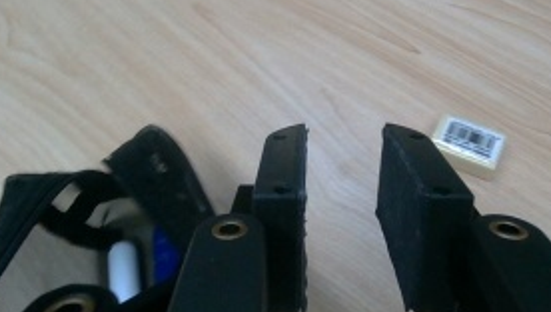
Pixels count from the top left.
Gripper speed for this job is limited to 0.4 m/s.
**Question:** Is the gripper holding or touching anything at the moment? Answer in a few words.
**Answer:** Nothing; the jaws are empty.

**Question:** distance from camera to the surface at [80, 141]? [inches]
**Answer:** 9.9 in

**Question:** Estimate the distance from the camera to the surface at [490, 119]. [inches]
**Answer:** 8.7 in

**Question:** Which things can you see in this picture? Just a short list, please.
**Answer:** Black gripper jaws, small box-like block, black strap-like item, white cylinder, something blue, wooden surface.

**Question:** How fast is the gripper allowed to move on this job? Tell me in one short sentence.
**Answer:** The gripper may move at up to 0.4 m/s.

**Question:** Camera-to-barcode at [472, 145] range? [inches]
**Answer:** 7.9 in

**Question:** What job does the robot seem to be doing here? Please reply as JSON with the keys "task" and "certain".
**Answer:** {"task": "possibly picking up an object from the table", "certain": false}

